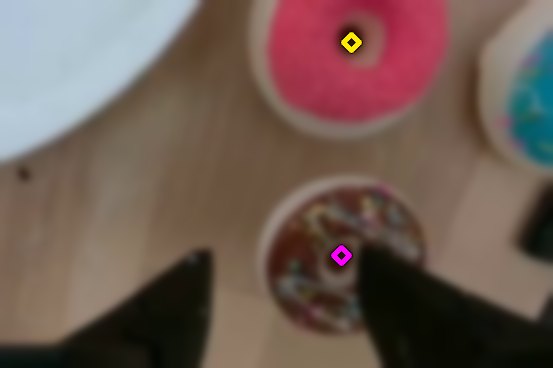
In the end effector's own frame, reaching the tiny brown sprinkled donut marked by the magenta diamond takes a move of 0.016 m right, 0.002 m up and 0.002 m back.
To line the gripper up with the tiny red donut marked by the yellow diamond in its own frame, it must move 0.057 m up.
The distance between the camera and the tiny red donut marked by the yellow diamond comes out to 0.099 m.
